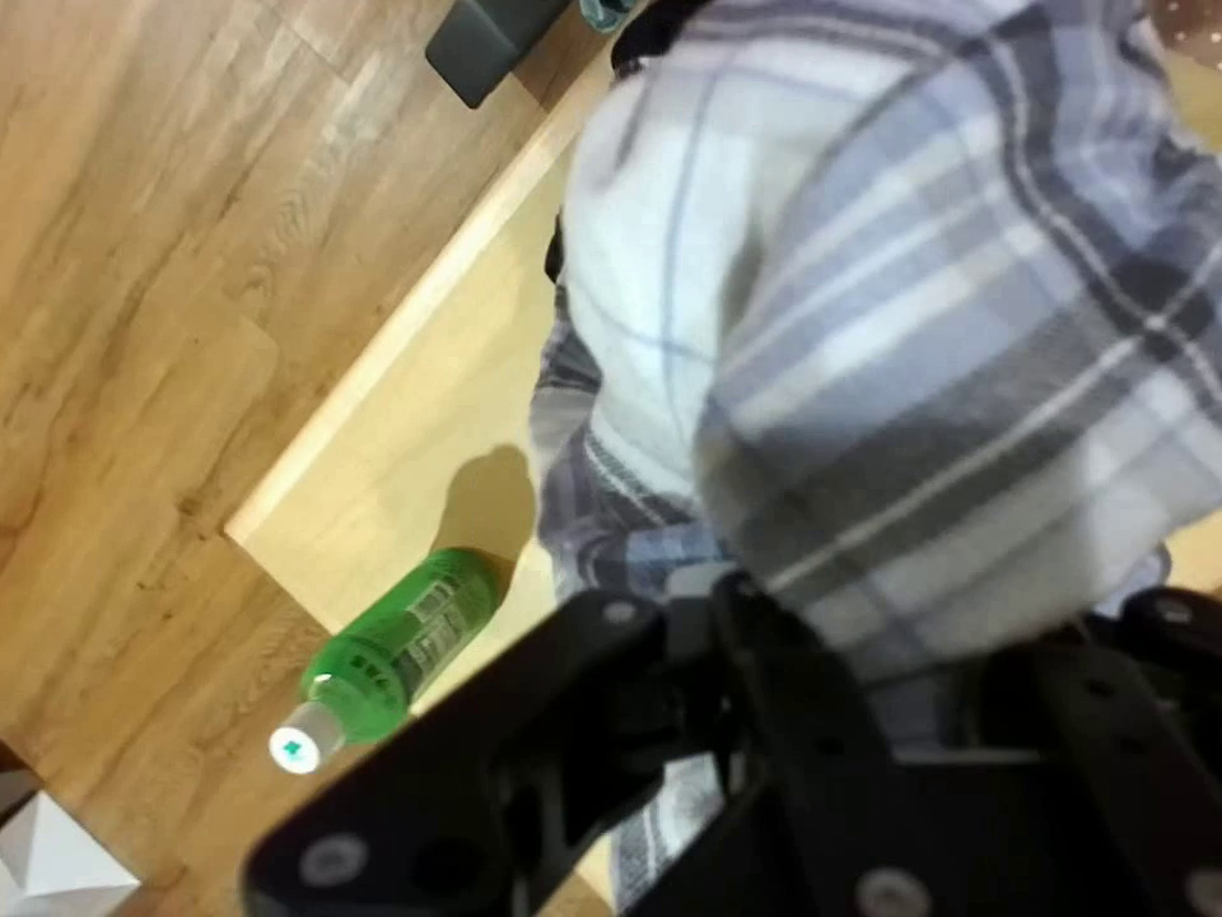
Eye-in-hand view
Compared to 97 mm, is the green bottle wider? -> no
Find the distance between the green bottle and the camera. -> 556 mm or so.
